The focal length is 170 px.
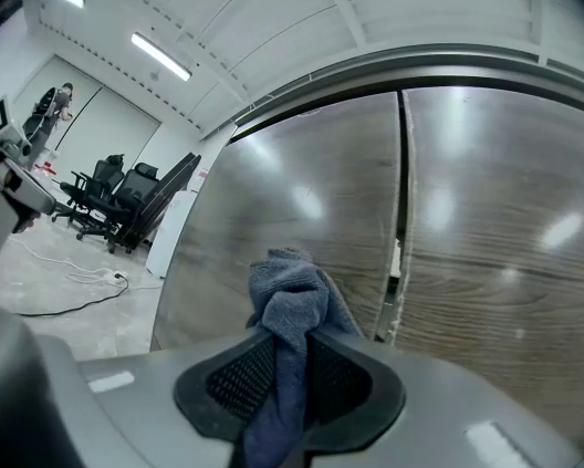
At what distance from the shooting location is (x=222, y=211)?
23.8 centimetres

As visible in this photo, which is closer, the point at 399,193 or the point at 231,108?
the point at 399,193

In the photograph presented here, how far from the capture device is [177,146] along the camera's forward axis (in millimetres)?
2904

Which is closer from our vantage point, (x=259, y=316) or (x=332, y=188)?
(x=259, y=316)

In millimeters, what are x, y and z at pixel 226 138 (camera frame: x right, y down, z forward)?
(-1017, -1490, 2331)

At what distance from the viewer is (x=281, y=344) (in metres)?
0.089

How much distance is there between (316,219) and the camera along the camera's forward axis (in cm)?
13.9

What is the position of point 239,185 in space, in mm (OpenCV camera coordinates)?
(-78, -73, 240)

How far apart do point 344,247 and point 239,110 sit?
3.135m

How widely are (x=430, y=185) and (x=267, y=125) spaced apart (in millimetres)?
311

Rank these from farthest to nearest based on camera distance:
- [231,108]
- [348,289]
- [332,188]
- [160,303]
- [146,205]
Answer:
[231,108] → [146,205] → [160,303] → [332,188] → [348,289]

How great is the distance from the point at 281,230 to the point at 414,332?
13.0 cm

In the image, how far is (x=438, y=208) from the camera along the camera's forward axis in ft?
0.284

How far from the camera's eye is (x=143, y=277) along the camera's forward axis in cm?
103.0

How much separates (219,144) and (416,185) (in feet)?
9.832

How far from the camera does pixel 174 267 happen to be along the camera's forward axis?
277mm

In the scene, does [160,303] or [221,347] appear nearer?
[221,347]

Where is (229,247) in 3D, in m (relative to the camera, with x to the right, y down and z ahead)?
(-0.076, 0.016, 0.195)

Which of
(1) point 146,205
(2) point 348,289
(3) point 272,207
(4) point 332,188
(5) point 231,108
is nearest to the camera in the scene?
(2) point 348,289

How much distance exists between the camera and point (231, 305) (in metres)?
0.156

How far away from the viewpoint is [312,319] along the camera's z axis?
91 mm

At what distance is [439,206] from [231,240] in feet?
0.672

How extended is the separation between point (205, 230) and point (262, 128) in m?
0.232
